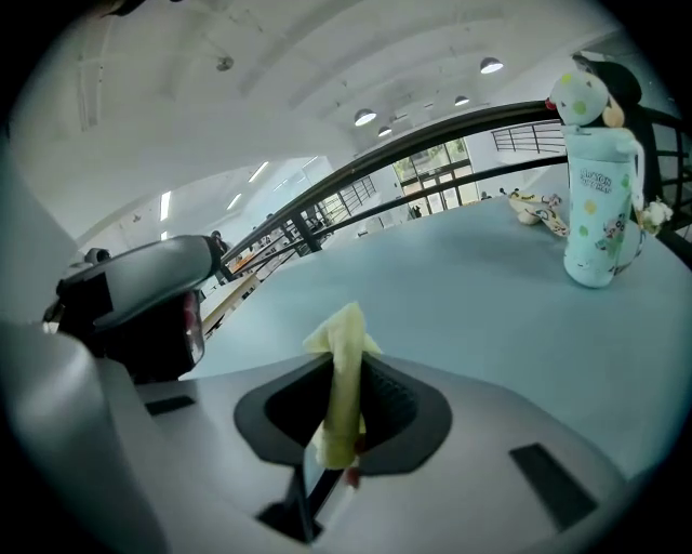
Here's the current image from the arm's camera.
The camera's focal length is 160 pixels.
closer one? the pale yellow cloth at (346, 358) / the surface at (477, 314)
pale yellow cloth at (346, 358)
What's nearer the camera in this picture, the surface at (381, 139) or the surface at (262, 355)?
surface at (262, 355)
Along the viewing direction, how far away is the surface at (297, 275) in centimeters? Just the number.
56.4
